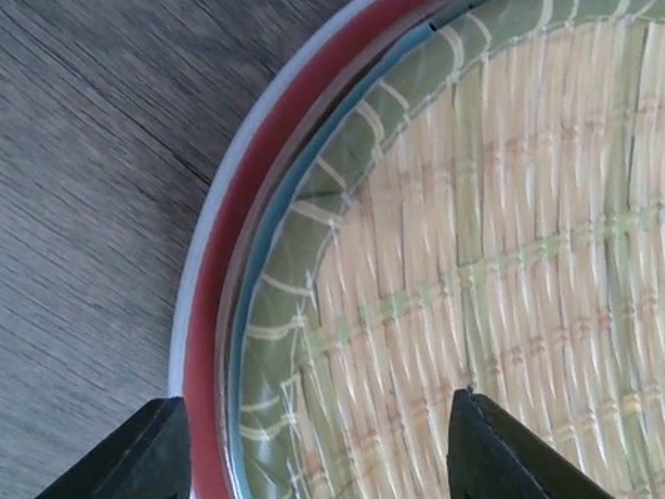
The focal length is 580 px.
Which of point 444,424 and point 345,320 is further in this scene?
point 444,424

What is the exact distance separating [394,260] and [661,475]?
4.56 inches

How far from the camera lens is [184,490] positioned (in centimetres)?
9.3

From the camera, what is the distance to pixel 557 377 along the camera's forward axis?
0.528ft

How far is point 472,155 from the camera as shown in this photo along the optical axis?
0.426 feet

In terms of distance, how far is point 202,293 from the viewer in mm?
123

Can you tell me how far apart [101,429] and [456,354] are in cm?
9.4

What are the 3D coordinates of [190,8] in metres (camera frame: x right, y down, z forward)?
(-0.034, -0.058, 0.137)

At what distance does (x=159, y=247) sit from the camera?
0.148 m

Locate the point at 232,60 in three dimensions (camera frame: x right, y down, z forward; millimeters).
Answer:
(-25, -47, 143)

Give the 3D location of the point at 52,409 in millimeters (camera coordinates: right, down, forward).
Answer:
(-72, 41, 148)

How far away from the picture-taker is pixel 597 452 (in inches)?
6.70

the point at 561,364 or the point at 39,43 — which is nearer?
the point at 39,43

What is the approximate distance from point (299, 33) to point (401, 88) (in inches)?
1.92

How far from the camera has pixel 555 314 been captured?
0.511 ft

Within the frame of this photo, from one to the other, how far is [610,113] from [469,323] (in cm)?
6.1

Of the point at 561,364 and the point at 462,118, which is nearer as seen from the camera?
the point at 462,118

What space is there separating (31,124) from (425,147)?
90mm

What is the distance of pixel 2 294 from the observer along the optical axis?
0.452 feet

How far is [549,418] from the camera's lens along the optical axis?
6.40 inches

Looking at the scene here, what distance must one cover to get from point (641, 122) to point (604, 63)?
21 millimetres
